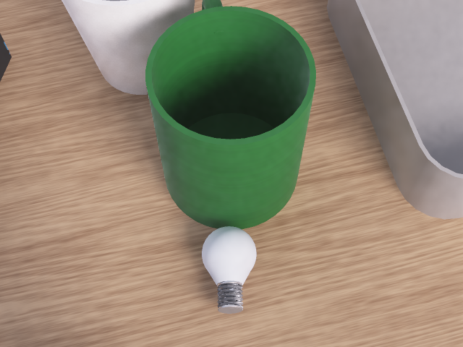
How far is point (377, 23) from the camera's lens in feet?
1.466

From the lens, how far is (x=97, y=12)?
33.9 centimetres

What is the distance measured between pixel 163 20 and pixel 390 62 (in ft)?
0.532

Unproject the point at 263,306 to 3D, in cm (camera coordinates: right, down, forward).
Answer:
(1.8, 7.3, 35.8)

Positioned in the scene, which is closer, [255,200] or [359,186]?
[255,200]

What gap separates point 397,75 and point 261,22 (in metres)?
0.134

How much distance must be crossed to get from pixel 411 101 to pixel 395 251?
103 millimetres

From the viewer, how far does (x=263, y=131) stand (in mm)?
405

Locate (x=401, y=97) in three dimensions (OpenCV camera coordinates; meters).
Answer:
(0.094, -0.042, 0.361)

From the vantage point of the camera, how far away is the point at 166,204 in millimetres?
386

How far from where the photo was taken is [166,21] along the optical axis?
35.7 centimetres

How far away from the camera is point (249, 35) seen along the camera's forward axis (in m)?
0.343

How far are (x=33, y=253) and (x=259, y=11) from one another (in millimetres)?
185

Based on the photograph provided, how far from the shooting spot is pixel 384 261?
1.213ft

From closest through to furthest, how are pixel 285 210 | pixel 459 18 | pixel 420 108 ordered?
1. pixel 285 210
2. pixel 420 108
3. pixel 459 18

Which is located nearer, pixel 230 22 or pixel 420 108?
pixel 230 22

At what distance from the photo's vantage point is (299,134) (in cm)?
31.8

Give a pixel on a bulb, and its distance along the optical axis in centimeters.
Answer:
(229, 264), 34.2 centimeters
